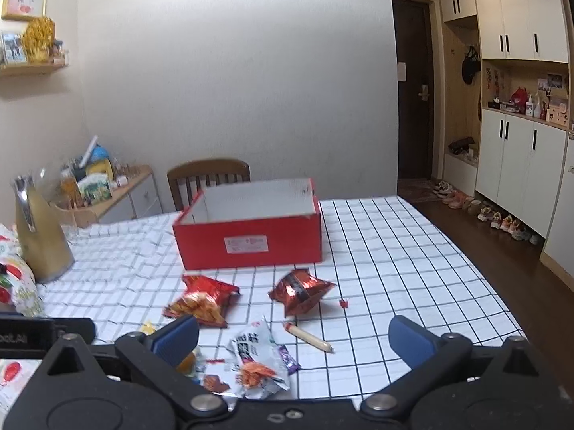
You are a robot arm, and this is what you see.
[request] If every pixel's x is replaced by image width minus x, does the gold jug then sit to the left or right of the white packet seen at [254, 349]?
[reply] right
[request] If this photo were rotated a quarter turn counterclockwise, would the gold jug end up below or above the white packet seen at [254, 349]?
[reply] below
